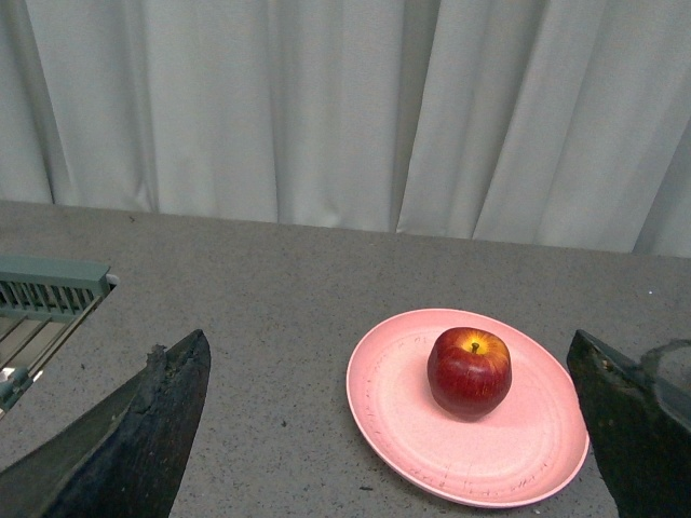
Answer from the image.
In a list sorted by decreasing x-coordinate, would an object exactly at the image centre come before or after the grey-green slatted rack located at (49, 296)?
before
Turning the image 90 degrees clockwise, in which half would the apple located at (469, 362) land, top or bottom?
bottom
